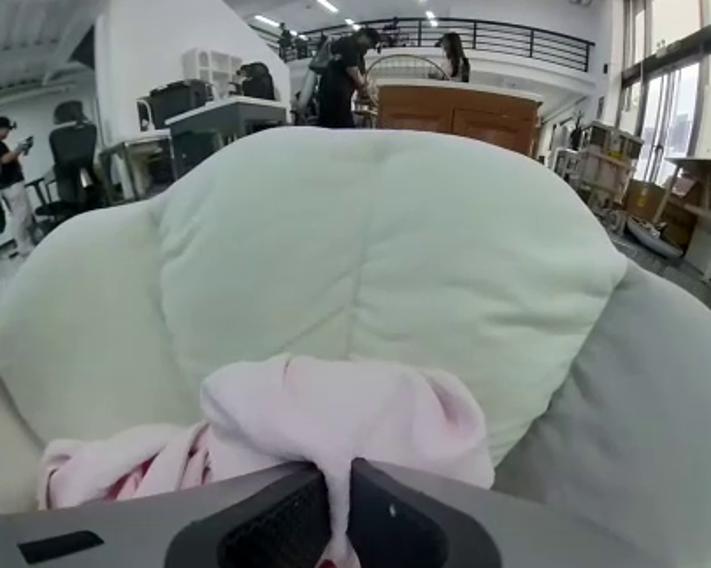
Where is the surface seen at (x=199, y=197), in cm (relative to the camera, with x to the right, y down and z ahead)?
(-14.8, -8.9, 23.4)

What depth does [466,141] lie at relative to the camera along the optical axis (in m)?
0.238

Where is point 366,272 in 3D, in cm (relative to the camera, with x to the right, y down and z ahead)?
(0.8, -0.9, 20.0)

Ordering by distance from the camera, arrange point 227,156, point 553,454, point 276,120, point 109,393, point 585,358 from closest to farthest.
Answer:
1. point 553,454
2. point 585,358
3. point 109,393
4. point 227,156
5. point 276,120

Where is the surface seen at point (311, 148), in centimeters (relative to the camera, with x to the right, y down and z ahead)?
(-4.0, -13.1, 24.7)

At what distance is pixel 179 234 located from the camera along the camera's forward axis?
22.5 centimetres

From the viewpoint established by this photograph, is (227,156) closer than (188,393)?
No

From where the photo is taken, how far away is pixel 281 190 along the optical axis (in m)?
0.227

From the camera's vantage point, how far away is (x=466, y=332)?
169 mm

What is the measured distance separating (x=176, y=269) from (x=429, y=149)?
0.252 metres

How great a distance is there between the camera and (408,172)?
22.5 cm

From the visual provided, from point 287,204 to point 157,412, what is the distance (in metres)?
0.226

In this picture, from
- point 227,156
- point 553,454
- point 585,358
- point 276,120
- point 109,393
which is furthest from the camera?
point 276,120

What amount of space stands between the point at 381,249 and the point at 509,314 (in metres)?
0.102

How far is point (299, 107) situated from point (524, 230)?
2.697 meters

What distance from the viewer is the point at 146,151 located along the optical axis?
5.901 ft

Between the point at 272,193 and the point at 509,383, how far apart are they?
0.237 m

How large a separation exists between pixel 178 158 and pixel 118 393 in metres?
1.959

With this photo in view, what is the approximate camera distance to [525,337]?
0.163m

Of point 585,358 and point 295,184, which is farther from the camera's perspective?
point 295,184

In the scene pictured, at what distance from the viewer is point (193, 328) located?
20.4 cm

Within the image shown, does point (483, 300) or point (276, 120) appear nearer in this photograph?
point (483, 300)

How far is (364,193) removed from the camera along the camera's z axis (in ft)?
0.730
